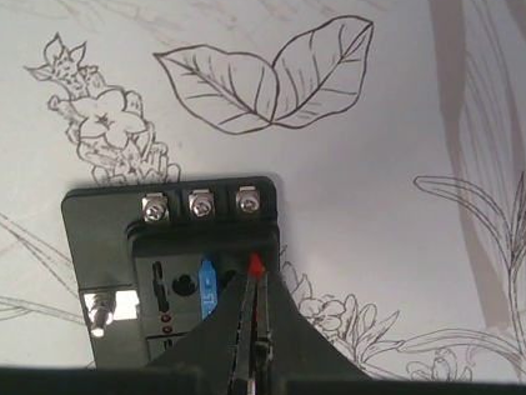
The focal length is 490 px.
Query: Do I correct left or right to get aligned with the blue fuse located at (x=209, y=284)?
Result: left
